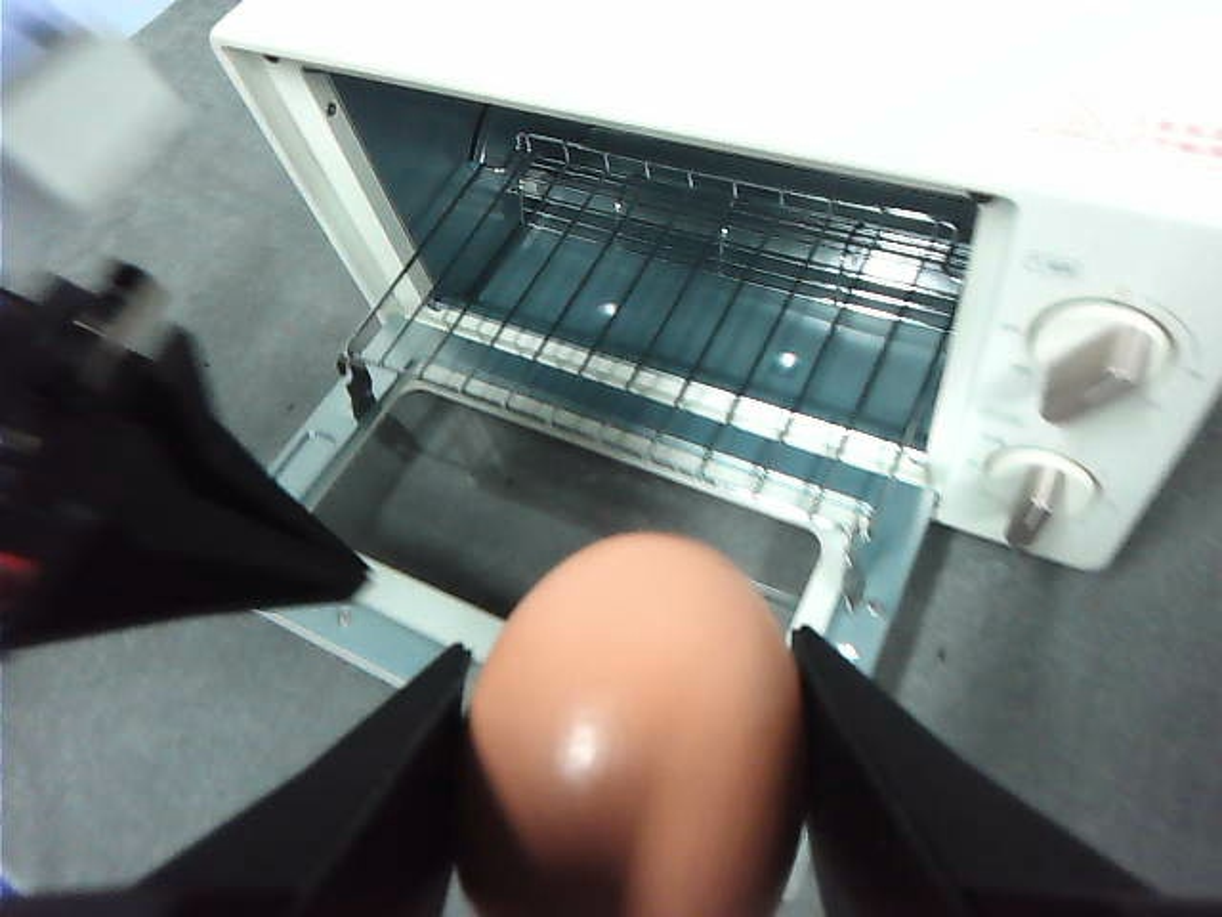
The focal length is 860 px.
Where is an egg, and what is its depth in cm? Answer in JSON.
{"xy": [634, 774], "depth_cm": 8.5}
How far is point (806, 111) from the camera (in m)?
0.24
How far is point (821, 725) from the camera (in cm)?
9.6
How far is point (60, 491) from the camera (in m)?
0.19
